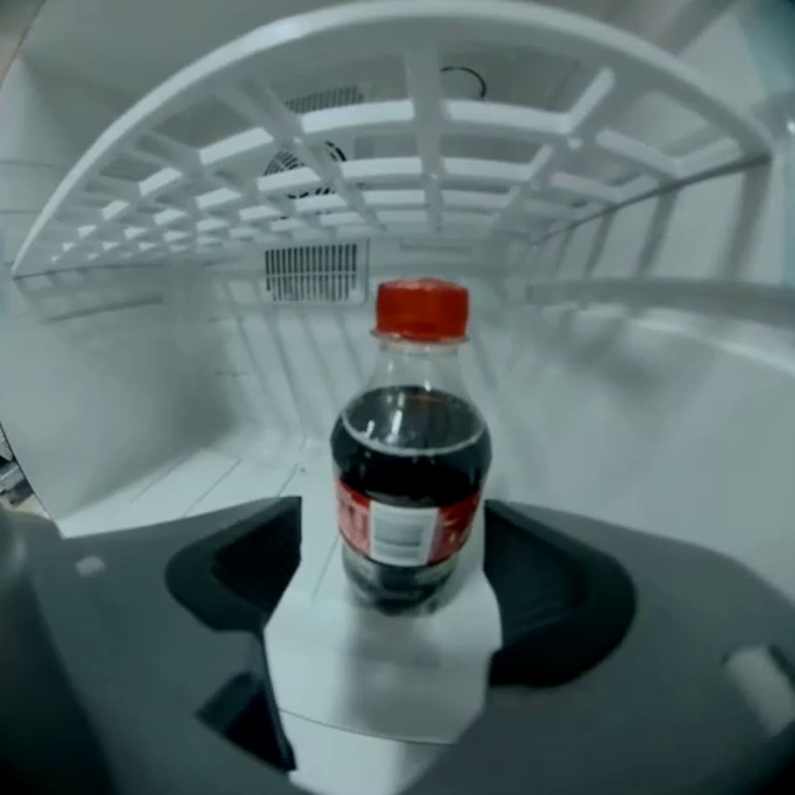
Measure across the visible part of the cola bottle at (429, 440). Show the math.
Real size ≈ 5.2 cm
Opposite edges: (331, 449), (489, 435)
Apparent size = √((489 − 331)² + (449 − 435)²) = 159 px
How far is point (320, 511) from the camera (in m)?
0.178
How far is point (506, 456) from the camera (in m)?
0.172
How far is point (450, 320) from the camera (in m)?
0.065
